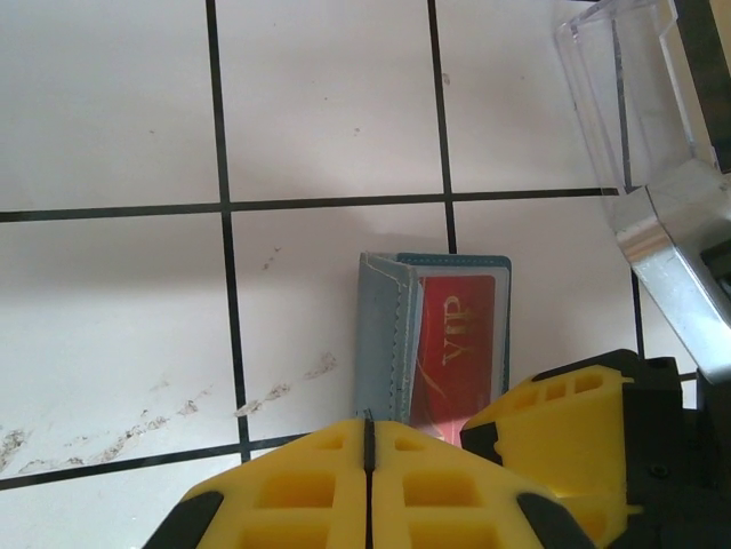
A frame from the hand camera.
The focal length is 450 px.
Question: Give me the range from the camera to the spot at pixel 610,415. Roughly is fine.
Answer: It's roughly 14 centimetres from the lens.

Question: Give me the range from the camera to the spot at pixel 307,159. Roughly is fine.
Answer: It's roughly 20 centimetres from the lens.

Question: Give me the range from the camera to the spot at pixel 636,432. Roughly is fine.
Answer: It's roughly 13 centimetres from the lens.

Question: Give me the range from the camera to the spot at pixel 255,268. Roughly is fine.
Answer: It's roughly 19 centimetres from the lens.

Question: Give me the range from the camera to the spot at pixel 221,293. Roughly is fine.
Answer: It's roughly 19 centimetres from the lens.

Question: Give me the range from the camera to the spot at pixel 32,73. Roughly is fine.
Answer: It's roughly 17 centimetres from the lens.

